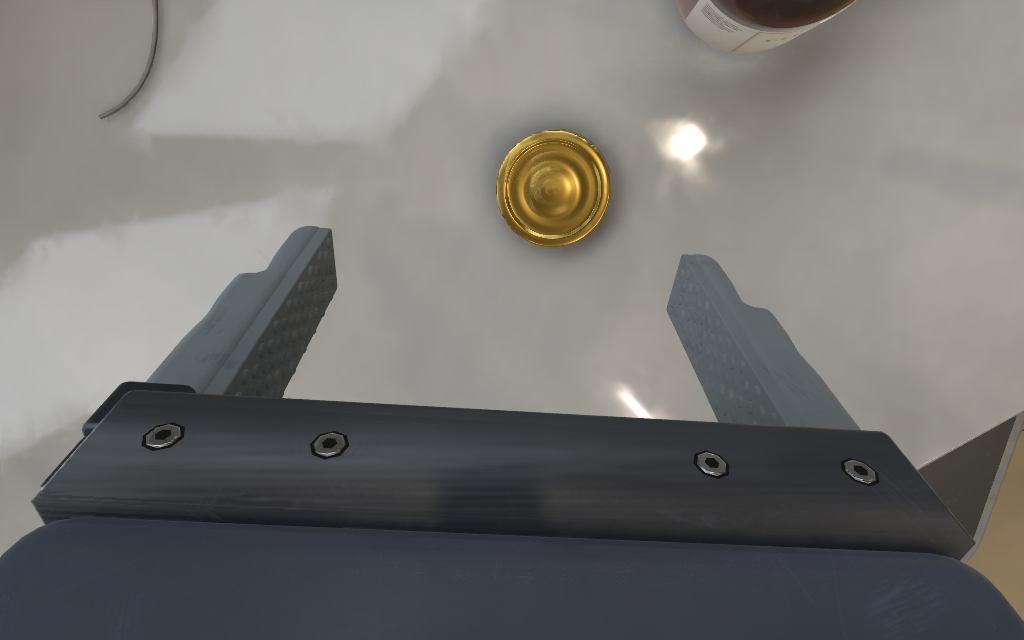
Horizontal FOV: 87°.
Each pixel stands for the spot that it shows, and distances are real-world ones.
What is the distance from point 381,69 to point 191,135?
119 millimetres

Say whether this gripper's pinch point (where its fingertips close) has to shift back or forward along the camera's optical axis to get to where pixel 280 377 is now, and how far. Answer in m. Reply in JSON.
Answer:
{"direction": "back", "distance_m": 0.043}

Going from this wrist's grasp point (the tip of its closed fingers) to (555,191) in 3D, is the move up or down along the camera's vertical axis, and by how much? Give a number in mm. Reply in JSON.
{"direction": "up", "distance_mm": 49}

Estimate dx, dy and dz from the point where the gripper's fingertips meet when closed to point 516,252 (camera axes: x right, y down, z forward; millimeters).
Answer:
(4, -22, 135)

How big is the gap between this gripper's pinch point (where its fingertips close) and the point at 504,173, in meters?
0.124

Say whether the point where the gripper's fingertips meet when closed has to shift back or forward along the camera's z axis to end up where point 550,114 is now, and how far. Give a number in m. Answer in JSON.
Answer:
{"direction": "forward", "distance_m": 0.110}

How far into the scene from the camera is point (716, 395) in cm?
13.1

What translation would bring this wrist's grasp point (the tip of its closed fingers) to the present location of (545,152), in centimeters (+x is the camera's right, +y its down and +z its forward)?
(1.8, -6.7, 10.4)

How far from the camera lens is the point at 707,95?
26.0 centimetres

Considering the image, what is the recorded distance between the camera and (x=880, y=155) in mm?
257

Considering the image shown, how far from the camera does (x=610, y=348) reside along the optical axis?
1.005 feet

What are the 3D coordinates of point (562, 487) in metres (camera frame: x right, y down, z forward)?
(0.006, 0.021, 0.068)

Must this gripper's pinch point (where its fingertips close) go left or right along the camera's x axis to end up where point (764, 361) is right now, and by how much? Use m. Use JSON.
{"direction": "right", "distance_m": 0.055}

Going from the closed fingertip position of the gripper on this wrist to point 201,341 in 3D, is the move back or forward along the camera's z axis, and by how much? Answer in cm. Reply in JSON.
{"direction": "back", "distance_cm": 5.8}

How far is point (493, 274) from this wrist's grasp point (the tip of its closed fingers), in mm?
141

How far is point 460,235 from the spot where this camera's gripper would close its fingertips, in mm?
143

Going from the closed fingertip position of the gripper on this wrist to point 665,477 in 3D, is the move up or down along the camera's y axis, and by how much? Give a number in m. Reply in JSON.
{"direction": "down", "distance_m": 0.035}

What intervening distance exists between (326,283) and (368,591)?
0.110 metres

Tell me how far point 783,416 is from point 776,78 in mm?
213

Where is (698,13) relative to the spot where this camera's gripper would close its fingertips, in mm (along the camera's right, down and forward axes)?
(77, -110, 58)
